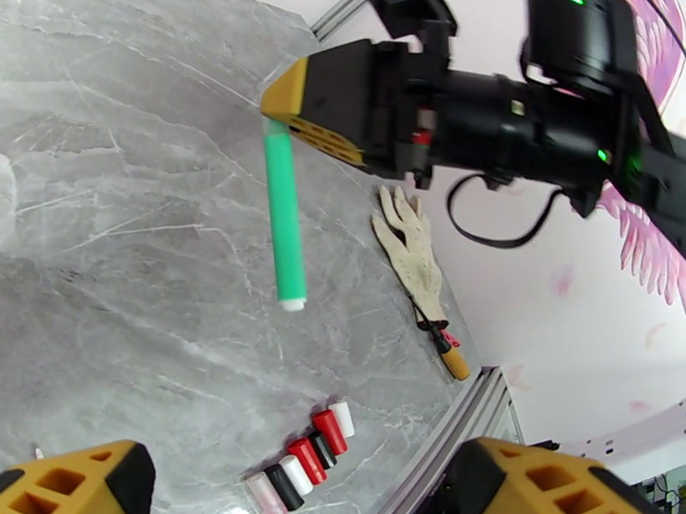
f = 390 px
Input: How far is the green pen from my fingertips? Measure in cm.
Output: 16.7cm
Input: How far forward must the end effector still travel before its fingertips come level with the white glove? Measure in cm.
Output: 38.6cm
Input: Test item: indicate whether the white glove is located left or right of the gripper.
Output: Right
